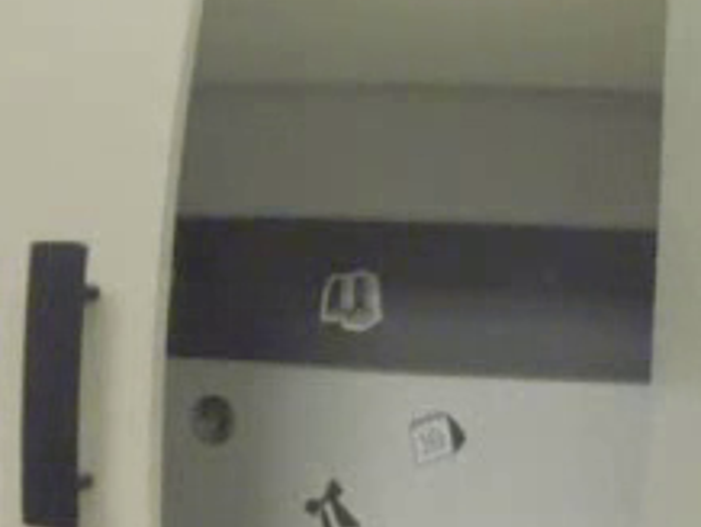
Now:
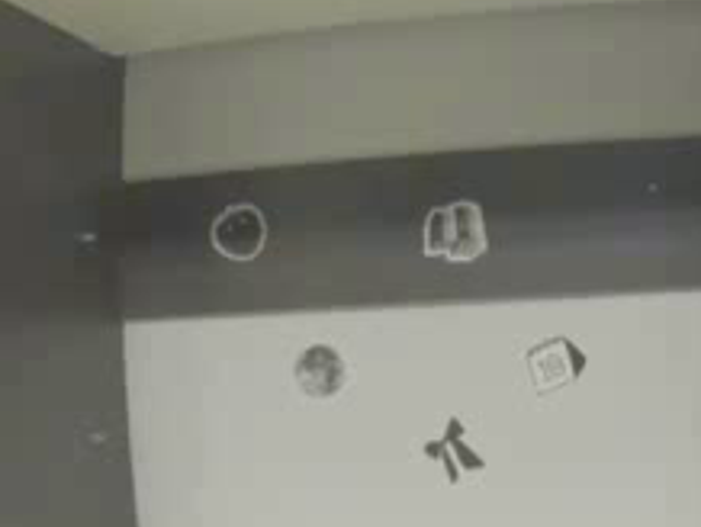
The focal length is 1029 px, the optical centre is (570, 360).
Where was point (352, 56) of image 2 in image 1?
[270, 116]
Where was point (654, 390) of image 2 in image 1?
[531, 473]
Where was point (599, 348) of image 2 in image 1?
[480, 427]
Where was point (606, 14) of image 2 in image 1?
[521, 97]
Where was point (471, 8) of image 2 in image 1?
[388, 80]
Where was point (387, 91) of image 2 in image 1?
[300, 155]
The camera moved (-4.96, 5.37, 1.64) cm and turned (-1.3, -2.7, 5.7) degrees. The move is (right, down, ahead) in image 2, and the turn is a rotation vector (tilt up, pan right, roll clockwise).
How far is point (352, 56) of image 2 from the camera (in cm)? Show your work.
In image 1: (270, 116)
Lens distortion: too large to triangulate
Depth by eye ≈ 73.3 cm
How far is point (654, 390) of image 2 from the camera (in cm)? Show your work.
In image 1: (531, 473)
Lens distortion: too large to triangulate
Depth by eye ≈ 73.7 cm
